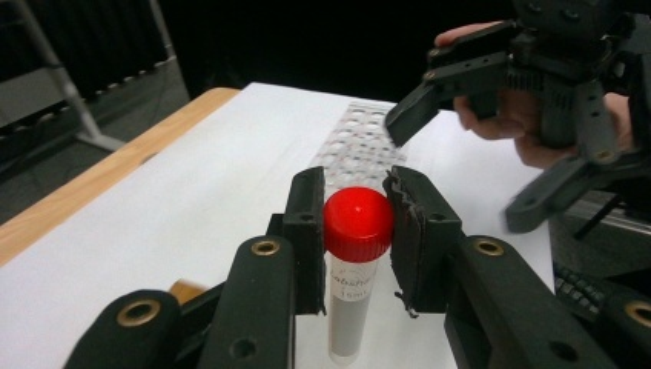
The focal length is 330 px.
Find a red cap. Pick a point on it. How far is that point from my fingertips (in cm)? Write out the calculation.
Where the fingertips would meet: at (353, 207), depth ≈ 11.4 cm
Red cap: at (358, 214), depth ≈ 9.4 cm
Ahead = object depth − fingertip depth = 9.4 − 11.4 = -2.0 cm
Right of the fingertips ≈ 0.0 cm
Down from the fingertips ≈ 0.1 cm
Distance = √(ahead² + right² + down²) = √((-2.0)² + 0.0² + 0.1²) = 2.0 cm
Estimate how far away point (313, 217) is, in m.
0.08
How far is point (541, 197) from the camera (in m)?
0.15
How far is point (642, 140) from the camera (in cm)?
15.1
